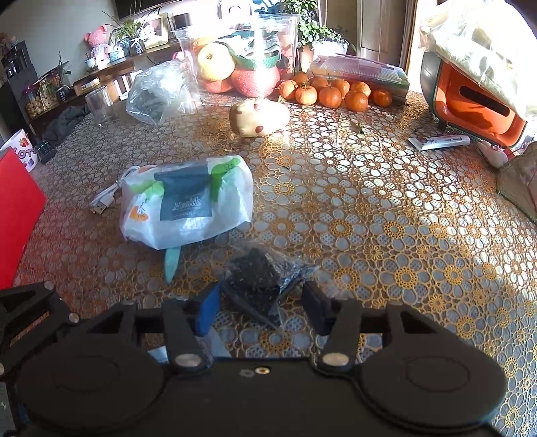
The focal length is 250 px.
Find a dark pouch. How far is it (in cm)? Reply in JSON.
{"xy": [188, 205], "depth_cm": 19.4}
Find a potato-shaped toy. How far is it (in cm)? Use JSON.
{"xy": [258, 116], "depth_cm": 27.4}
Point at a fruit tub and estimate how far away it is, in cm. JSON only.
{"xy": [242, 57], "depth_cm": 33.4}
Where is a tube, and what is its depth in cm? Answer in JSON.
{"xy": [439, 141], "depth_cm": 26.8}
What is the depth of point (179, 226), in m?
0.190
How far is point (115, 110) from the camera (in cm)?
47.2
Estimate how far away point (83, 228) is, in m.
0.233
